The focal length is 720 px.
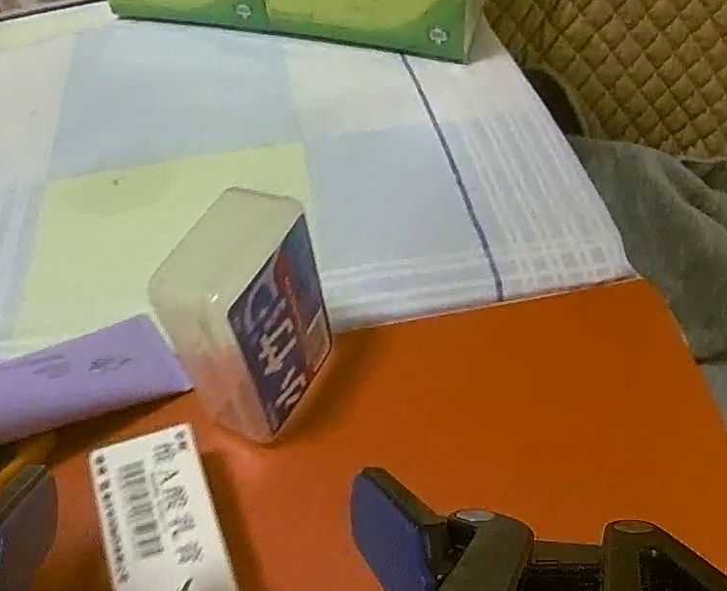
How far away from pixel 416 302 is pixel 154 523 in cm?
14.9

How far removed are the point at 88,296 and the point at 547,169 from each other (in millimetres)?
241

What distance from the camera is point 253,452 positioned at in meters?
0.273

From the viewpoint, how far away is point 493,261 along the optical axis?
0.330 meters

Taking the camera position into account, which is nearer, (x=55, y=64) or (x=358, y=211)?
(x=358, y=211)

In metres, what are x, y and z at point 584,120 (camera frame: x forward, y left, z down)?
(0.699, -0.230, -0.173)

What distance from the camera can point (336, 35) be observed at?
0.444 meters

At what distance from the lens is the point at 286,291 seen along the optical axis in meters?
0.244

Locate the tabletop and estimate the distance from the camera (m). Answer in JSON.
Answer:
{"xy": [546, 413], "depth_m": 0.280}

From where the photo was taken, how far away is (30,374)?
0.255 m

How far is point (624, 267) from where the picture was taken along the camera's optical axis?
326 mm

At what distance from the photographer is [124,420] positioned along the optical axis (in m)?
0.283

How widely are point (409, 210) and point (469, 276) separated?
0.050m

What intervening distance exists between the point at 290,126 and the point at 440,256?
4.96 inches

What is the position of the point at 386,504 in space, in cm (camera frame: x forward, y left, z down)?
(11.9, -0.5, 3.5)

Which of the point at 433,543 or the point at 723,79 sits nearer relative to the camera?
the point at 433,543

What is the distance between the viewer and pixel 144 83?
0.436 metres

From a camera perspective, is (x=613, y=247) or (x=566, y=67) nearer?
(x=613, y=247)
